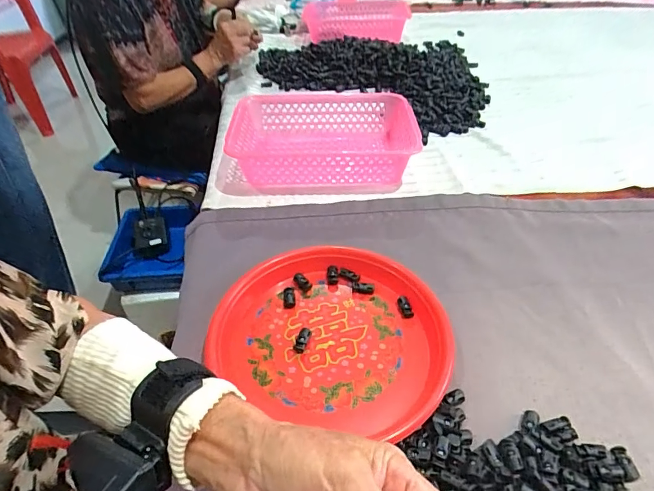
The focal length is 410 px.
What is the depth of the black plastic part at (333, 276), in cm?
53.5
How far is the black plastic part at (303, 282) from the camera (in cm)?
52.6
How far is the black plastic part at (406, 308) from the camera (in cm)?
49.3
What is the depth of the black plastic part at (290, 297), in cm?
50.7
